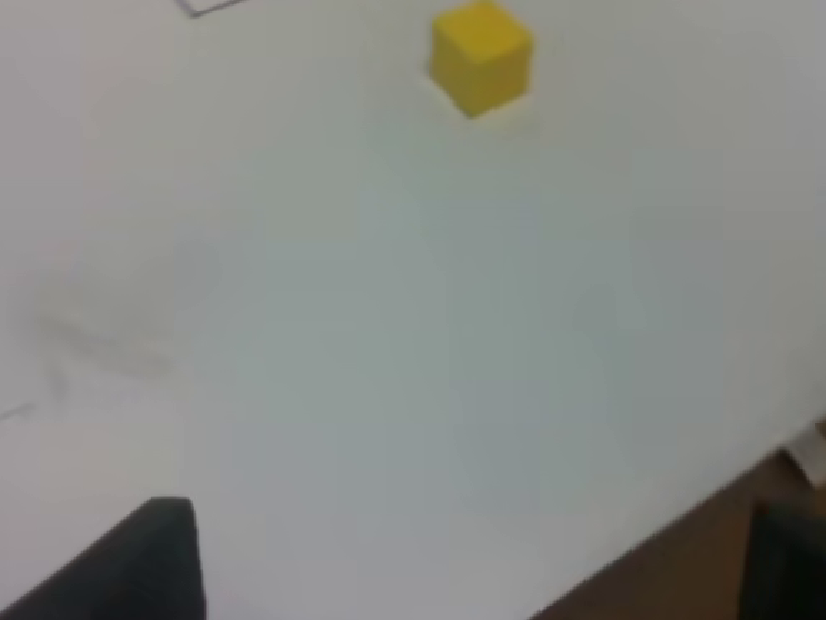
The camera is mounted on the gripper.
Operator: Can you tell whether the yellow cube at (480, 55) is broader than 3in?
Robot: Nope
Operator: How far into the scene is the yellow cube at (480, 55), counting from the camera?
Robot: Approx. 45cm
